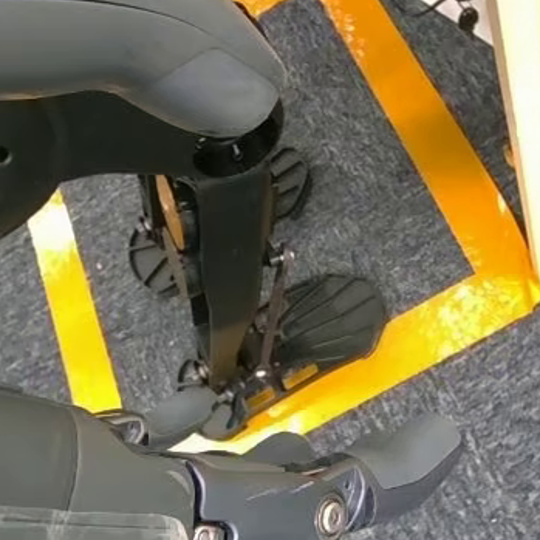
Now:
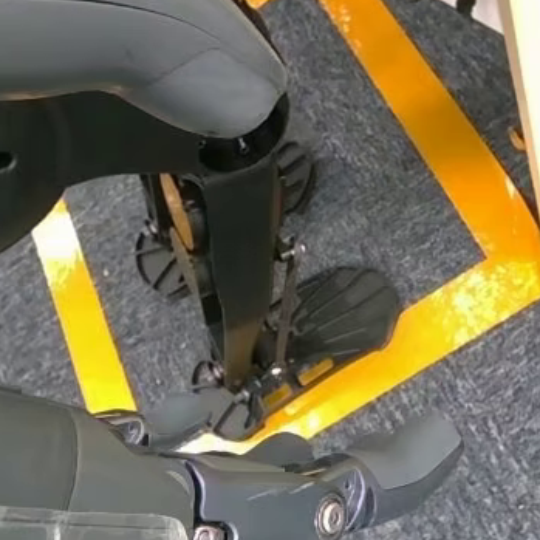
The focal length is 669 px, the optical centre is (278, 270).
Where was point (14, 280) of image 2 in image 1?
[8, 269]
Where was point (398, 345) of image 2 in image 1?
[382, 355]
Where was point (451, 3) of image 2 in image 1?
[454, 19]
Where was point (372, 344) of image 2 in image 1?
[357, 352]
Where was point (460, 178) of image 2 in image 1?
[453, 193]
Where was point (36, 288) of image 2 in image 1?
[29, 278]
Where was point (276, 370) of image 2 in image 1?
[260, 373]
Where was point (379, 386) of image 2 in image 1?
[362, 393]
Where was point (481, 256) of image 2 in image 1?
[470, 271]
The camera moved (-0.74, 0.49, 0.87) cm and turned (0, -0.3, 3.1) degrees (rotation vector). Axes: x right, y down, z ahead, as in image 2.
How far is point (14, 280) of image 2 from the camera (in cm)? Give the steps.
In image 1: (8, 269)
Lens distortion: small
Corrected for the turn = (8, 269) rotated by (0, 0.3, -3.1) degrees = (12, 283)
Shift in y = 283 − 280 = 3 px, too small to triangulate
Depth by eye ≈ 112.7 cm
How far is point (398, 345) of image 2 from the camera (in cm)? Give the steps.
In image 1: (382, 355)
Lens distortion: small
Corrected for the turn = (382, 355) rotated by (0, 0.3, -3.1) degrees = (390, 349)
Shift in x = 390 − 398 = -8 px, too small to triangulate
Depth by eye ≈ 82.0 cm
